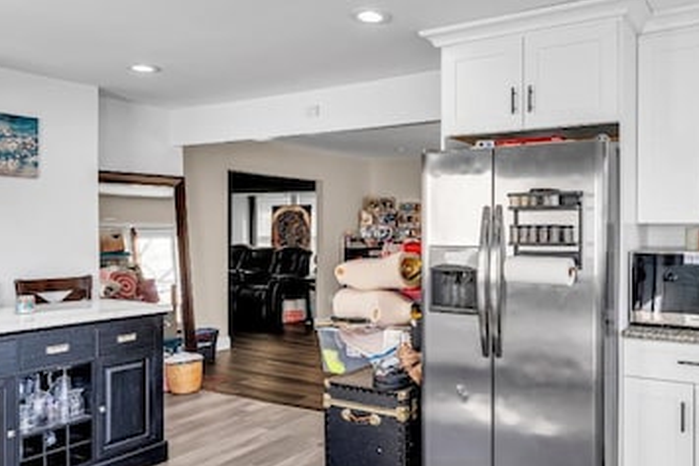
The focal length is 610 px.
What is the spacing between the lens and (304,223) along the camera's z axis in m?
8.69

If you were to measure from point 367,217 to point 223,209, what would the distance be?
270 centimetres

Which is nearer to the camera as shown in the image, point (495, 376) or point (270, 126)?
point (495, 376)

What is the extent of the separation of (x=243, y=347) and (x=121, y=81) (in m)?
3.37

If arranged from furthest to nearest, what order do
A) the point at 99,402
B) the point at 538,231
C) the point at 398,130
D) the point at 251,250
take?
the point at 251,250, the point at 398,130, the point at 99,402, the point at 538,231

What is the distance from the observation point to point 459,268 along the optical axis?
290 centimetres

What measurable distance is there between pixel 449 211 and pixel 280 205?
5.82m

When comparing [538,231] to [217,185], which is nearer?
[538,231]

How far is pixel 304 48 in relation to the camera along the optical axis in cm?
378

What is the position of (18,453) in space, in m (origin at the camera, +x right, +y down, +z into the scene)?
(-1.53, 1.05, 3.21)

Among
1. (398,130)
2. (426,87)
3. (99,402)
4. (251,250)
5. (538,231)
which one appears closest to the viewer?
(538,231)

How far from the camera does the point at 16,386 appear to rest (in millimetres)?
3173

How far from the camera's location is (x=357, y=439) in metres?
3.20

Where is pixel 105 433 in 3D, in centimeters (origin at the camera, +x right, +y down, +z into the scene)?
(-128, 108, 355)

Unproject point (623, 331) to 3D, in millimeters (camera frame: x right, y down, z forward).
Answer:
(1277, 460, 2673)

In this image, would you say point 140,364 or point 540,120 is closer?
point 540,120

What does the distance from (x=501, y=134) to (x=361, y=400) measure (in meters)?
1.56

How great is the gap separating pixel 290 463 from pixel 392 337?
105 centimetres

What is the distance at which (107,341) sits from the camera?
3516mm

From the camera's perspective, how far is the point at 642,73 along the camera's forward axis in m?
2.82

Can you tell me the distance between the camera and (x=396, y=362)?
323cm

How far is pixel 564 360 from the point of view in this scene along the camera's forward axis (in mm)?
2567

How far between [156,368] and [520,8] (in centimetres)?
280
